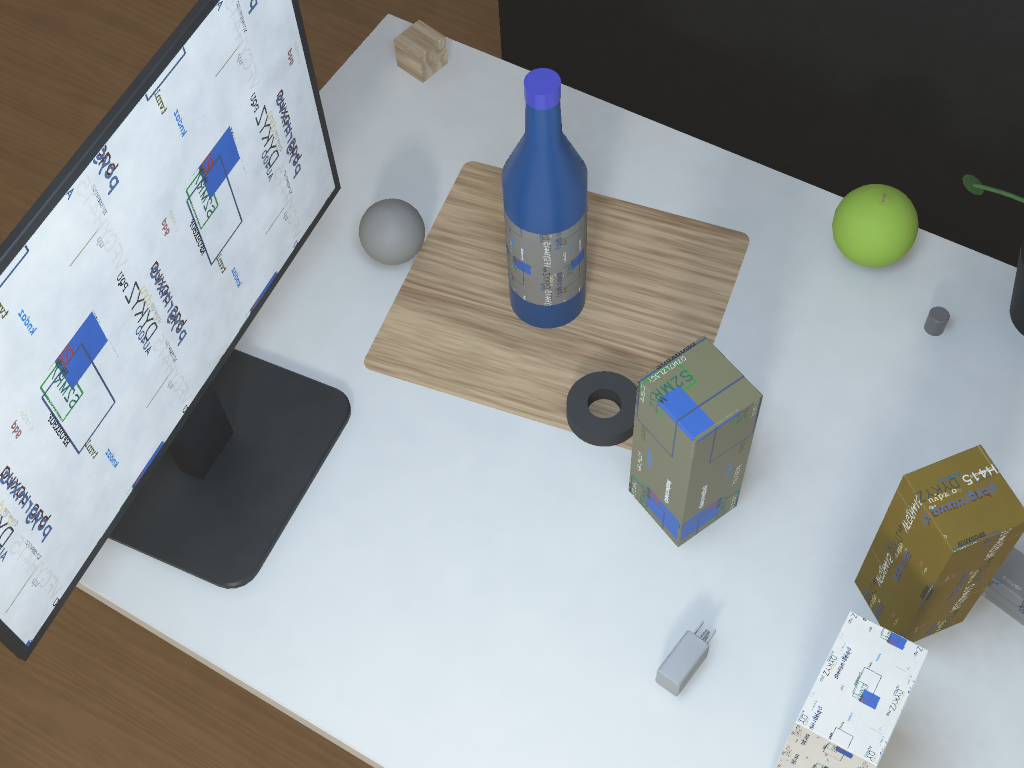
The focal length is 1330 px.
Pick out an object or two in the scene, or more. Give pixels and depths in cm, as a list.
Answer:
- box (854, 699): 93.5 cm

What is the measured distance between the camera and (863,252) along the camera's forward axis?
50.69 inches

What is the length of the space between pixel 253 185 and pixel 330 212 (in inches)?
11.78

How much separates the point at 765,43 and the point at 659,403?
2.471 feet

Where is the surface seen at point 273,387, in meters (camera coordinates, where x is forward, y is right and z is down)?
(1.272, -0.229, 0.003)

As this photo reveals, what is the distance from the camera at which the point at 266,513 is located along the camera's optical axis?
1.202 metres

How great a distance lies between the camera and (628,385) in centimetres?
124.8

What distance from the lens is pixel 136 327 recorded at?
1004 mm

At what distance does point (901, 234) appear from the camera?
50.23 inches

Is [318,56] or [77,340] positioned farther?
[318,56]

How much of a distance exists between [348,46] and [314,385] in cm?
129.1

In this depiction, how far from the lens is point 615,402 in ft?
4.131

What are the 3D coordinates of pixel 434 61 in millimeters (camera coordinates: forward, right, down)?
(1479, -86, -359)

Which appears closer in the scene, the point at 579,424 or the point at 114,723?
the point at 579,424

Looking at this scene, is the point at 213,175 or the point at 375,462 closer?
the point at 213,175

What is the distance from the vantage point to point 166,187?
3.200 feet

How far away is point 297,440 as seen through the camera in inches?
48.85

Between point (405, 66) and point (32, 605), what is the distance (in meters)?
0.755
